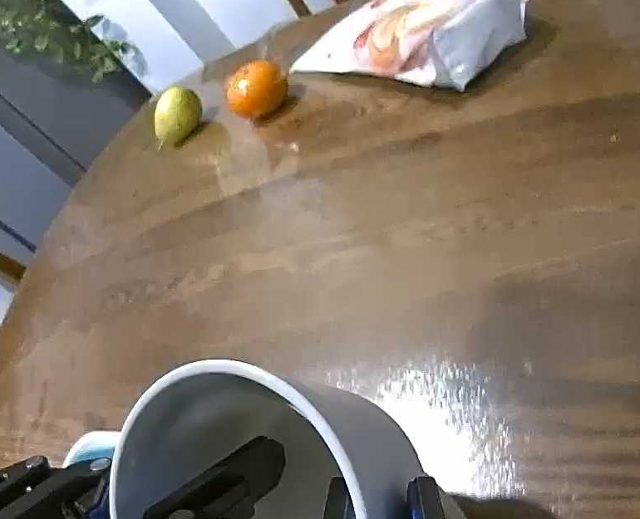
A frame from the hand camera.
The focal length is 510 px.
**Depth to the spot at pixel 204,422, please.**
144 mm

**How much distance separates the camera from the spot at pixel 7,46?**
1108 mm

**What distance separates the spot at pixel 48,90 from the camera?**
1243 mm

**The spot at pixel 232,344 and the spot at pixel 369,425: which is further from the camera?**
the spot at pixel 232,344

**Checking: how far is the spot at pixel 337,285 from my camera right now?**
317 mm

**Checking: how far is the spot at pixel 378,128 from my camera right now?**
394 mm

